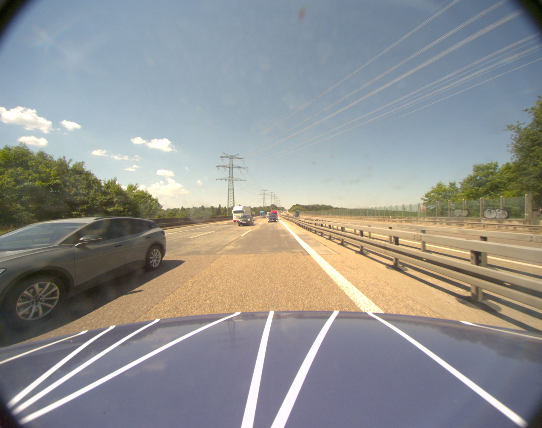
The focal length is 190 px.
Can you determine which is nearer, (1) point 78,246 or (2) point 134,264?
(1) point 78,246

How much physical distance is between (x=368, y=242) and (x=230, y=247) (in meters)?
6.97

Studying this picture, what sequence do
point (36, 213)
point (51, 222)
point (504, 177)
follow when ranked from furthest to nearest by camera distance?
1. point (504, 177)
2. point (51, 222)
3. point (36, 213)

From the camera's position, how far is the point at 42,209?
18.7 metres

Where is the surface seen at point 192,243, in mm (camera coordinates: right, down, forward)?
(-5031, 1712, 11956)

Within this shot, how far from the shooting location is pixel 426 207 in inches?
1222

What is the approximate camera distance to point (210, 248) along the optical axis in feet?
32.6

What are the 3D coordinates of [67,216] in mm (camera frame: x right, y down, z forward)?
(-24541, 69, 22857)

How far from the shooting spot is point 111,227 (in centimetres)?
449

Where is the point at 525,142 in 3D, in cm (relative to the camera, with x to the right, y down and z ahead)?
(2643, -767, 1984)

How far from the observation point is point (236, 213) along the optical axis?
44421 mm

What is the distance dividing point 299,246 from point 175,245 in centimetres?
740

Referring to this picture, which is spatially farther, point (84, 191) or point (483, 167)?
point (483, 167)

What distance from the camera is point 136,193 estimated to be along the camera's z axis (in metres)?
29.7

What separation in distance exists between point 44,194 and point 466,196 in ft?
176

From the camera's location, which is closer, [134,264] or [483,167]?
[134,264]

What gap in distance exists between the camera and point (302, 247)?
9.20m

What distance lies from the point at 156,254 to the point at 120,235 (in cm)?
128

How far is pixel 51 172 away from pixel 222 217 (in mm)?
39029

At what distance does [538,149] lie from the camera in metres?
18.0

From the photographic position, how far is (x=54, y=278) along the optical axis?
3112 millimetres

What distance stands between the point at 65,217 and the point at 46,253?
23705 millimetres

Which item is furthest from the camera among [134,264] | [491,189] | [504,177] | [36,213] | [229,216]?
[229,216]
